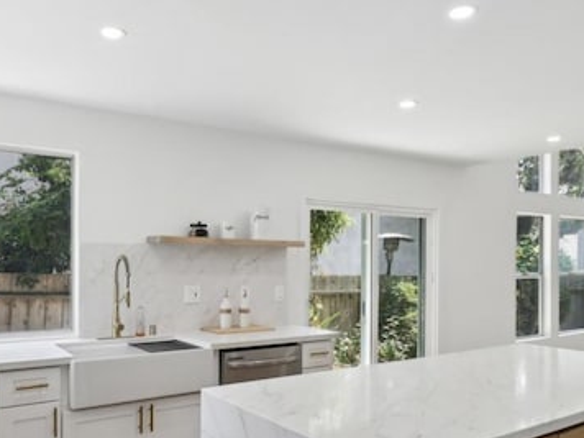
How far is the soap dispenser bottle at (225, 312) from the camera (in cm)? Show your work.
Opposite edges: (226, 290), (226, 330)
Real span ≈ 28.6 cm
Span in the image = 330 − 290 = 40 px
Focal length ≈ 530 px
Depth = focal length × real span / span in the image = 530 × 28.6 / 40 = 378.9 cm
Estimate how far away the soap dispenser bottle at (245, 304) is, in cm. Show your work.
Opposite edges: (244, 286), (244, 328)
Real span ≈ 30.6 cm
Span in the image = 328 − 286 = 42 px
Depth = focal length × real span / span in the image = 530 × 30.6 / 42 = 386.1 cm
